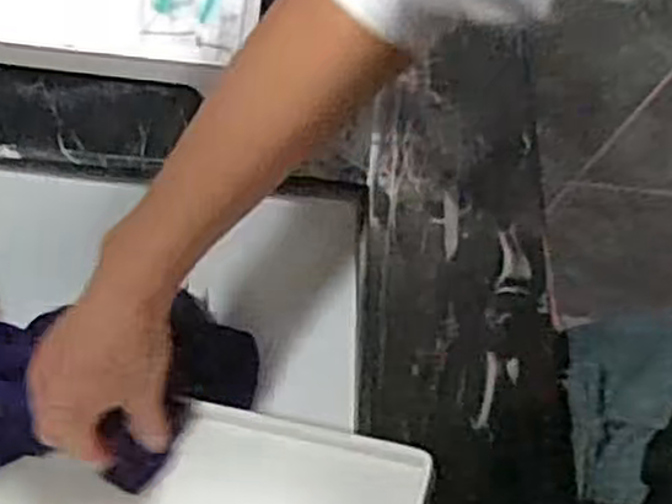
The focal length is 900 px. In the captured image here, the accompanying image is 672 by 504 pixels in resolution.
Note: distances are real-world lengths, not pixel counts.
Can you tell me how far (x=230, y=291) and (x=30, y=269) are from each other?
0.465ft

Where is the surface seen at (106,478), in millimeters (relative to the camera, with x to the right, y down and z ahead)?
(-139, 138, 534)

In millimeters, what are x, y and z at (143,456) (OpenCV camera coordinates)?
(-115, 122, 528)

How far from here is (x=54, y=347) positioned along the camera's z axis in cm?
47.2

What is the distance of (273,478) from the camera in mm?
513

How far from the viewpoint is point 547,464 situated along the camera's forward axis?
52.2cm

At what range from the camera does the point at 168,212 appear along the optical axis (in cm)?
45.6

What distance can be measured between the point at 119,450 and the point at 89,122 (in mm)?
207

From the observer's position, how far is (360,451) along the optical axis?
0.496 m

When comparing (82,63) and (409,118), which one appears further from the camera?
(409,118)

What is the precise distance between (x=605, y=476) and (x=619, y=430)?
0.023 metres

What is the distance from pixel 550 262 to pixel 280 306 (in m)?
0.171

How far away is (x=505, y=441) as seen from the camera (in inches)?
20.80

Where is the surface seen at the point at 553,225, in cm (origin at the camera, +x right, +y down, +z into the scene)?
(12.7, -1.7, 59.0)

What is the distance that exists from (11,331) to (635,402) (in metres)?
0.383

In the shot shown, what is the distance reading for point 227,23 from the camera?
594mm

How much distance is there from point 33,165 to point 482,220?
0.285 metres

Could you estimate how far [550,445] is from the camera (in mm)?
525

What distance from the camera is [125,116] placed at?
567 mm
